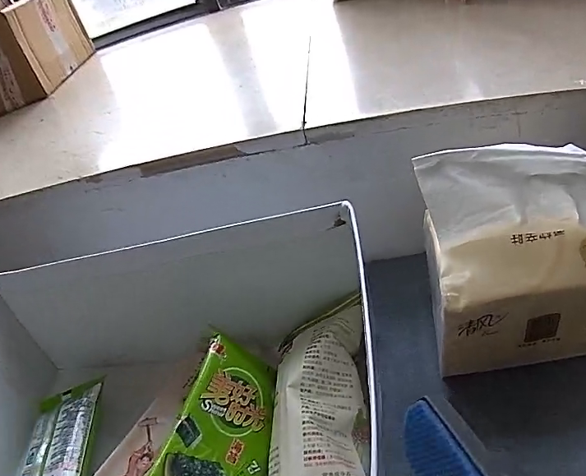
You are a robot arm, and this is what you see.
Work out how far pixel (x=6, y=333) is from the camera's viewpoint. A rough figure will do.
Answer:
36 centimeters
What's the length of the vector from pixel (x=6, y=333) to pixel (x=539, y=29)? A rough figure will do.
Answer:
57 centimeters
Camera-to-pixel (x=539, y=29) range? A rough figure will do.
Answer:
43 centimeters
